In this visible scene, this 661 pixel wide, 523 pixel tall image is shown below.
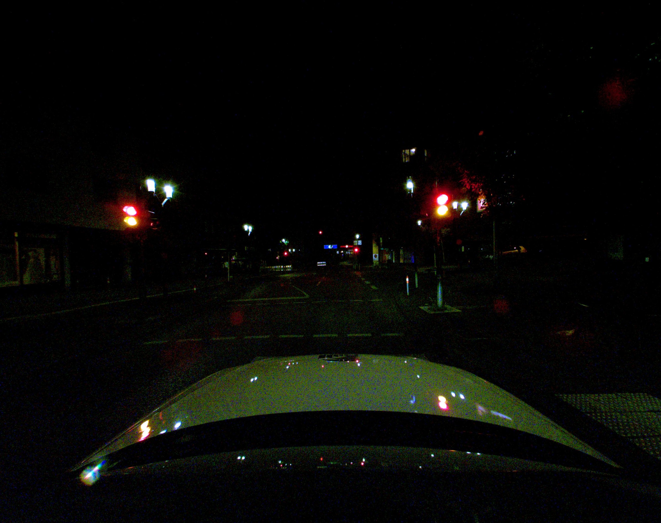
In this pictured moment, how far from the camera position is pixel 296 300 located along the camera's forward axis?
9.63 m

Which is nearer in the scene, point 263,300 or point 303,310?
point 303,310

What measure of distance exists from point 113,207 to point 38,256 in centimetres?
418

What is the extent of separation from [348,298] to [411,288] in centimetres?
344

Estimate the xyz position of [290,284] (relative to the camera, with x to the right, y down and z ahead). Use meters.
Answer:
(-3.02, 1.66, 16.80)

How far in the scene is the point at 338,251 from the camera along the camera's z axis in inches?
2429

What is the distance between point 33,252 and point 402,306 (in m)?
18.1

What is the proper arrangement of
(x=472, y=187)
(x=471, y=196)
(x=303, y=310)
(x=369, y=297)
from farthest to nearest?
(x=369, y=297) > (x=303, y=310) > (x=471, y=196) > (x=472, y=187)

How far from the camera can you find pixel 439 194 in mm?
6993

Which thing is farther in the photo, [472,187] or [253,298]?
[253,298]

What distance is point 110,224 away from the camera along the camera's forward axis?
587 inches

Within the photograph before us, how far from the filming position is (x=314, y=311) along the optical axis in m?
7.57

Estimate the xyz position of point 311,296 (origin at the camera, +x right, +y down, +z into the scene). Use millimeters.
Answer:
(-993, 1537, 10506)

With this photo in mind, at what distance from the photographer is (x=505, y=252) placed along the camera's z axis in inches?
1016

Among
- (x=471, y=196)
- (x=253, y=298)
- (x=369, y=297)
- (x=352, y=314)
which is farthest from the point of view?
(x=253, y=298)

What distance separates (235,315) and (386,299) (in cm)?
516

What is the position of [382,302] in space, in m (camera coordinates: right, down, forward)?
(1.63, 1.47, 8.55)

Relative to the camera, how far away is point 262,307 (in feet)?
27.8

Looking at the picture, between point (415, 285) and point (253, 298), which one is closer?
point (253, 298)

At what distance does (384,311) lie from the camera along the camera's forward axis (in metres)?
7.13

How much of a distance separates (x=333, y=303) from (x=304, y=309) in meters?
1.26

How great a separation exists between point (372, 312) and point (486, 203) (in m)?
3.88

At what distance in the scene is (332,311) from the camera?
7330 mm
